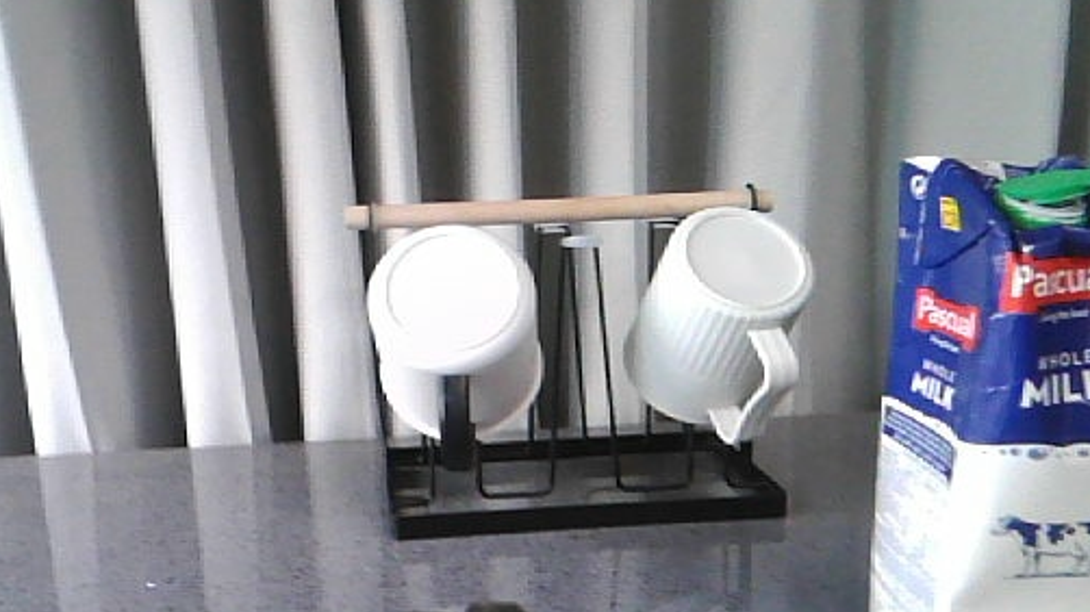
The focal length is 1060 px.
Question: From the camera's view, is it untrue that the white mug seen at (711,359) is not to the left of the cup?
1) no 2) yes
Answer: 1) no

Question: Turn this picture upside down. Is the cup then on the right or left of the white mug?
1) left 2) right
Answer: 2) right

